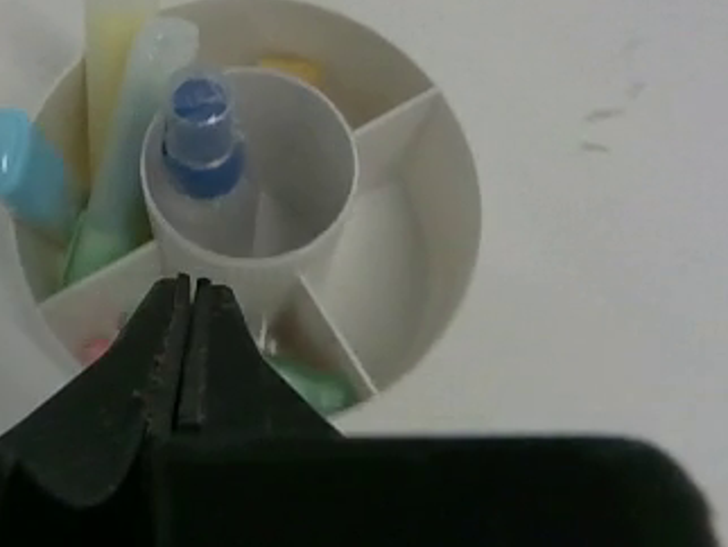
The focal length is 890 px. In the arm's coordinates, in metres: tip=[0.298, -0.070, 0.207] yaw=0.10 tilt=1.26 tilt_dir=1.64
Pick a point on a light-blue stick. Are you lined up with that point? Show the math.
Light-blue stick: pixel (12, 163)
Where the gripper would land if it went straight down: (174, 446)
Offset right in the image ≈ -0.045 m
Offset up in the image ≈ 0.056 m
Image right, in the arm's axes = (cos(yaw), sin(yaw)) = (cos(0.10), sin(0.10)) = (0.995, 0.100)
Image up, in the arm's axes = (-sin(yaw), cos(yaw)) = (-0.100, 0.995)
Move = offset right × image right + offset up × image up = -0.045 × (0.995, 0.100) + 0.056 × (-0.100, 0.995) = (-0.050, 0.051) m
Goal = tip + move = (0.298, -0.070) + (-0.050, 0.051) = (0.248, -0.019) m
Distance to move = √((-0.050)² + 0.051²) = 0.071 m
Lined up (within 0.02 m)? 0.071 ≥ 0.02, so no
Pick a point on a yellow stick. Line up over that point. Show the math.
Yellow stick: pixel (116, 37)
Where the gripper would land if it went straight down: (174, 446)
Offset right in the image ≈ -0.021 m
Offset up in the image ≈ 0.113 m
Image right, in the arm's axes = (cos(yaw), sin(yaw)) = (cos(0.10), sin(0.10)) = (0.995, 0.100)
Image up, in the arm's axes = (-sin(yaw), cos(yaw)) = (-0.100, 0.995)
Move = offset right × image right + offset up × image up = -0.021 × (0.995, 0.100) + 0.113 × (-0.100, 0.995) = (-0.032, 0.110) m
Goal = tip + move = (0.298, -0.070) + (-0.032, 0.110) = (0.266, 0.040) m
Distance to move = √((-0.032)² + 0.110²) = 0.115 m
Lined up already (within 0.02 m)? 0.115 ≥ 0.02, so no
